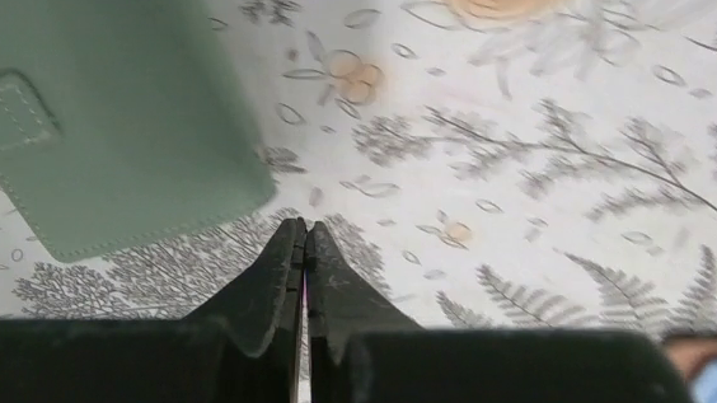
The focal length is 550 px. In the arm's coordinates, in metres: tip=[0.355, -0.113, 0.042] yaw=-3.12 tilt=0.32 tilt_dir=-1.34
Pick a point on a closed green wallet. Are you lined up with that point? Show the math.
Closed green wallet: at (48, 55)
Going straight down, the gripper lands at: (311, 170)
Gap right in the picture ≈ -0.067 m
Gap up in the picture ≈ 0.043 m
Picture right, in the arm's axes = (cos(yaw), sin(yaw)) = (cos(-3.12), sin(-3.12)) = (-1.000, -0.022)
Picture up, in the arm's axes = (-sin(yaw), cos(yaw)) = (0.022, -1.000)
Move = gap right × picture right + gap up × picture up = -0.067 × (-1.000, -0.022) + 0.043 × (0.022, -1.000) = (0.068, -0.042) m
Goal = tip + move = (0.355, -0.113) + (0.068, -0.042) = (0.423, -0.155) m
Length of the move = √(0.068² + (-0.042)²) = 0.080 m
Lined up (within 0.02 m)? 0.080 ≥ 0.02, so no
